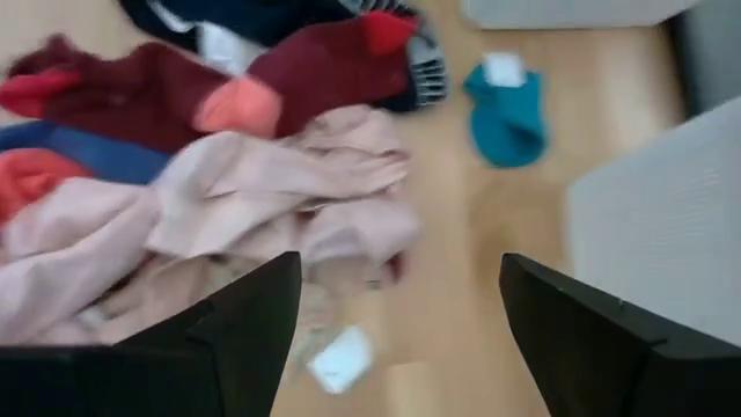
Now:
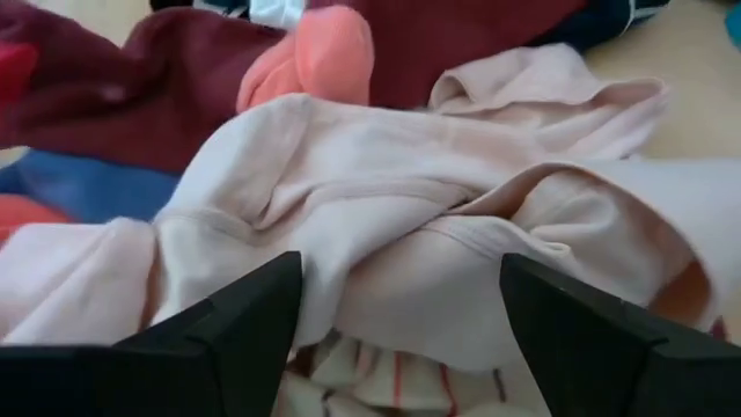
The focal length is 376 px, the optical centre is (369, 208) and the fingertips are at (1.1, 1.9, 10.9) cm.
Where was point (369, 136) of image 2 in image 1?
[270, 160]
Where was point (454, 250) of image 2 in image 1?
[300, 227]
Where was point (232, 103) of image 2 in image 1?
[192, 114]
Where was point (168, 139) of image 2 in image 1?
[148, 127]
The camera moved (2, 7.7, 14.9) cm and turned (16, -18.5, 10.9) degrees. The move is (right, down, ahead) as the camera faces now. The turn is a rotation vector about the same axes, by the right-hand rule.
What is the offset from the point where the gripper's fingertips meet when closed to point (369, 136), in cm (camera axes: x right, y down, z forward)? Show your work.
Match in image 1: (270, 160)
Lens distortion: small
With the camera's turn undone = (270, 160) rotated by (-16, 18.5, -10.9) degrees = (396, 274)
Parallax in y = 274 - 136 = 138 px
Pixels from centre = 274 - 208 = 66 px
Depth = (focal length * move down - pixels from centre * move ahead) / parallax = (376 * 7.7 - 66 * 14.9) / 138 = (2895.2 - 983.4) / 138 = 1911.8 / 138 = 13.9 cm
Right of the camera = (x - centre x) * depth / focal length = (369 - 369) * 13.9 / 376 = 0.0 cm
Down from the camera = (y - centre y) * depth / focal length = (136 - 208) * 13.9 / 376 = -2.7 cm
Offset = (right, down, depth) - fingertips = (0.0, -2.7, 13.9) - (1.1, 1.9, 10.9) = (-1.1, -4.6, 3.0) cm
If I closed now, would that point be between the fingertips? no
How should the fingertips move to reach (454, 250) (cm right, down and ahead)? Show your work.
Match in image 1: (300, 227)
Lens distortion: small
With the camera's turn undone = (300, 227) rotated by (-16, 18.5, -10.9) degrees = (438, 338)
Parallax in y = 338 - 250 = 88 px
Pixels from centre = 338 - 208 = 130 px
Depth = (focal length * move down - pixels from centre * move ahead) / parallax = (376 * 7.7 - 130 * 14.9) / 88 = (2895.2 - 1937) / 88 = 958.2 / 88 = 10.9 cm
Right of the camera = (x - centre x) * depth / focal length = (454 - 369) * 10.9 / 376 = 2.5 cm
Down from the camera = (y - centre y) * depth / focal length = (250 - 208) * 10.9 / 376 = 1.2 cm
Offset = (right, down, depth) - fingertips = (2.5, 1.2, 10.9) - (1.1, 1.9, 10.9) = (1.4, -0.7, 0.0) cm
If I closed now, would that point be between the fingertips? yes
